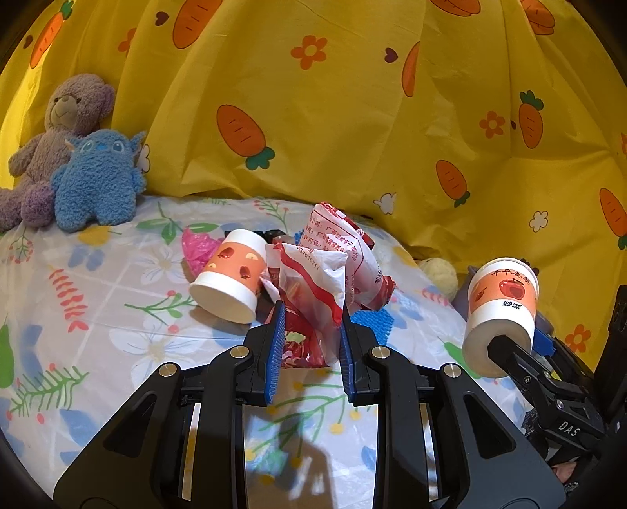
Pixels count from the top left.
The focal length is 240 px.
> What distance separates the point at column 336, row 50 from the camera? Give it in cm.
33.5
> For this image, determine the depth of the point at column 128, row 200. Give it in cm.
31.0
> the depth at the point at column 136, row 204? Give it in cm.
35.9
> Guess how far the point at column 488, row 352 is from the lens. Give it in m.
0.114
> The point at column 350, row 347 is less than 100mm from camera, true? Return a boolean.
True
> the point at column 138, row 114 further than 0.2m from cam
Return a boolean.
True
